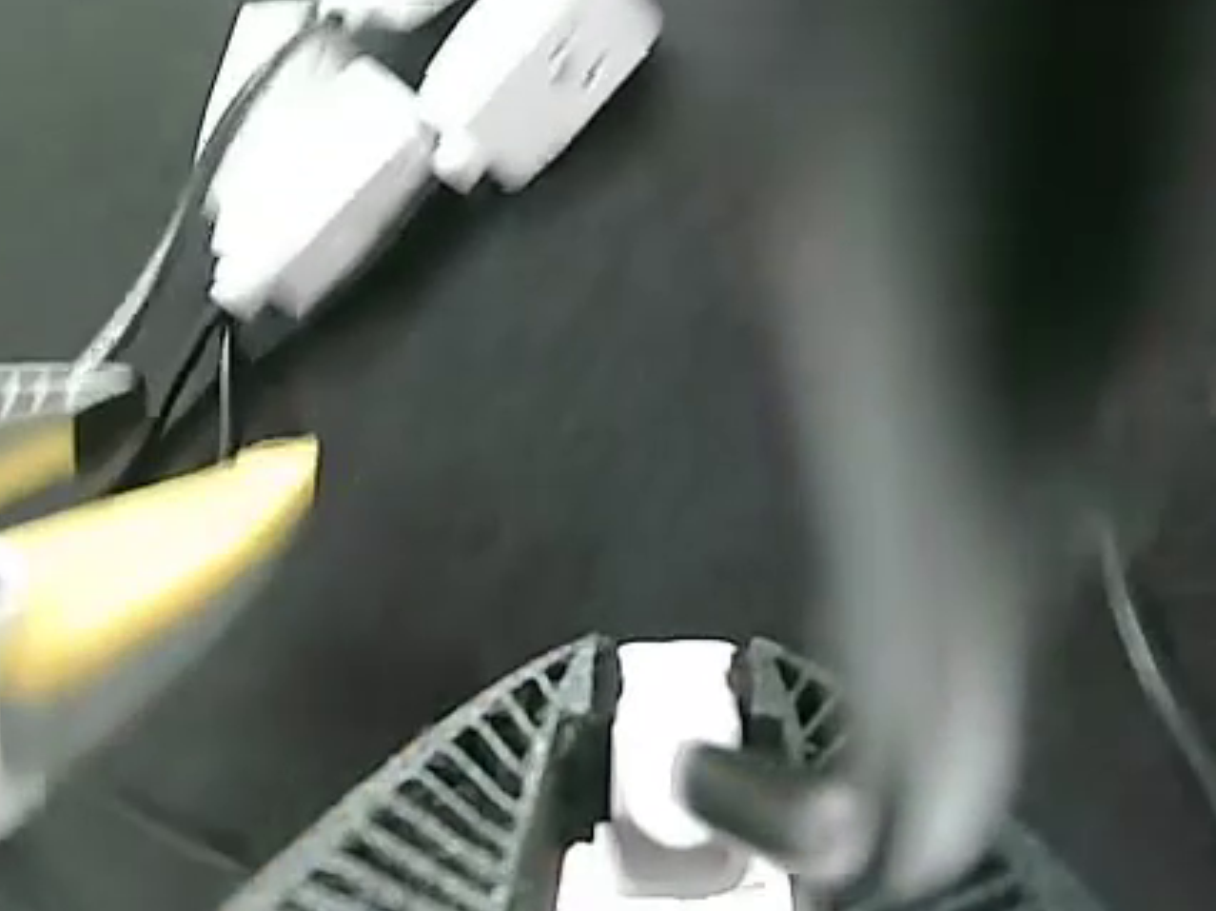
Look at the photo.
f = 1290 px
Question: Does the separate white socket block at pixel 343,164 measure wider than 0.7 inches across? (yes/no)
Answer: yes

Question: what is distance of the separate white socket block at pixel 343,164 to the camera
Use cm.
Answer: 26.7 centimetres

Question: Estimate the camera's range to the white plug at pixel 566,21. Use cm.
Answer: 26.0 centimetres

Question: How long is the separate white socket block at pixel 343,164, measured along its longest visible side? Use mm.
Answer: 60 millimetres

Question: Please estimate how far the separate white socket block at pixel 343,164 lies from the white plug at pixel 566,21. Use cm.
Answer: 5.4 centimetres

